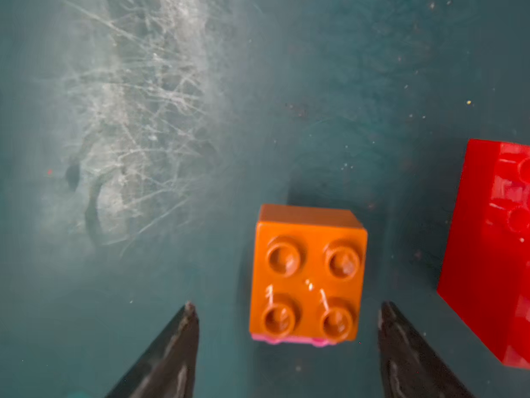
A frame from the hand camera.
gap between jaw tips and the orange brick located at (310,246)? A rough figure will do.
3 centimetres.

